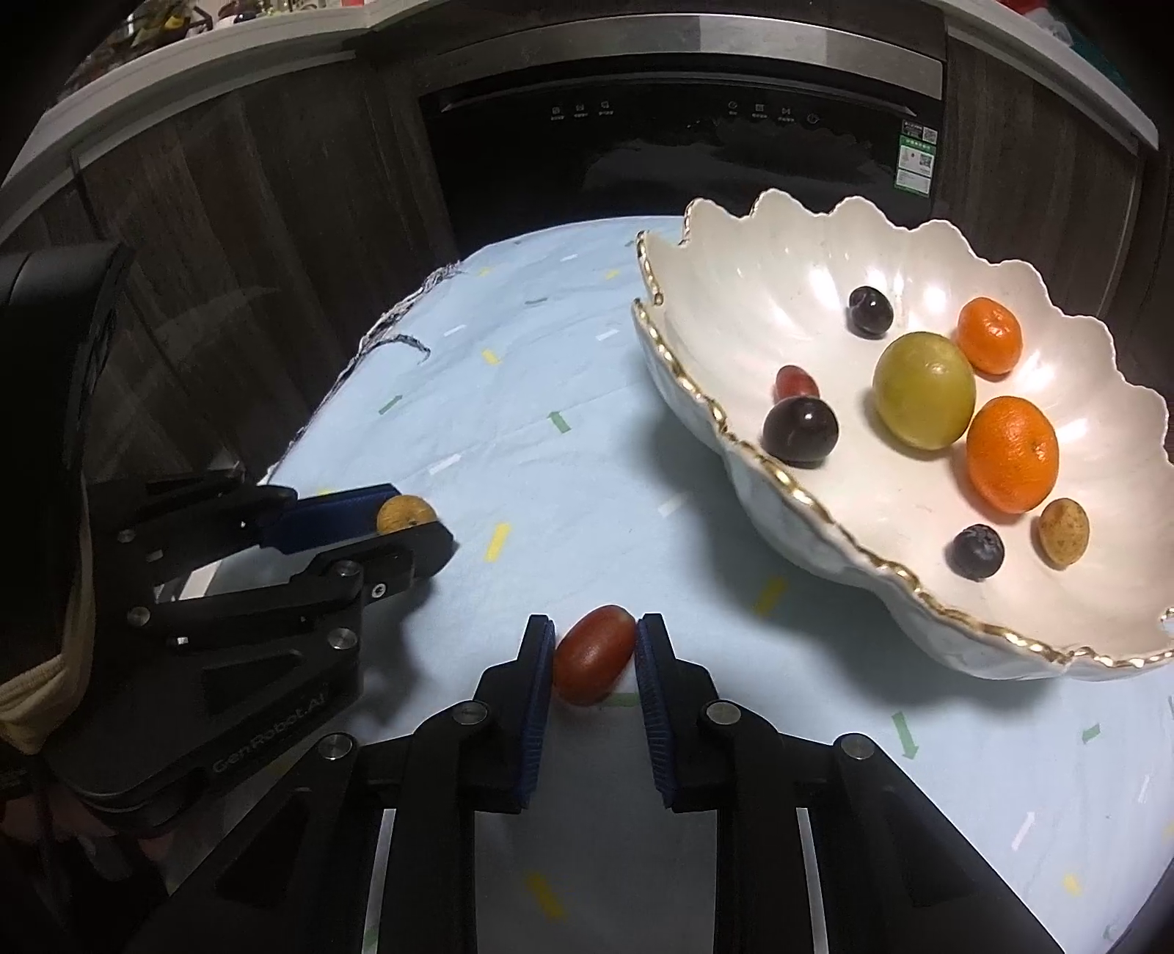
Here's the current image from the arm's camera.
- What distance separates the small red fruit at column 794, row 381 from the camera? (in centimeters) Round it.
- 17 cm
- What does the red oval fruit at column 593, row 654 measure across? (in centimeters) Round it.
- 2 cm
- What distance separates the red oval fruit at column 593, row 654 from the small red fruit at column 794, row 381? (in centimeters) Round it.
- 13 cm
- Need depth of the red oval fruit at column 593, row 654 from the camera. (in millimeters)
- 111 mm
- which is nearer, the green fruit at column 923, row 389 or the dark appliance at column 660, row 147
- the green fruit
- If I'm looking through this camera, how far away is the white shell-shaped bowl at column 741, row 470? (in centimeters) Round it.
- 9 cm
